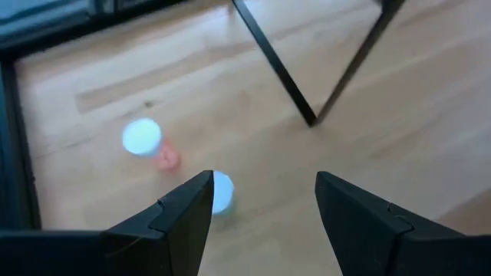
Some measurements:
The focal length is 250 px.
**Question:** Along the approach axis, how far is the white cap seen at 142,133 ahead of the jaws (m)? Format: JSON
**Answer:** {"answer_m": 0.062}

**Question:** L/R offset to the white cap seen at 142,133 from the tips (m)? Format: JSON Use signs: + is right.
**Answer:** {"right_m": -0.081}

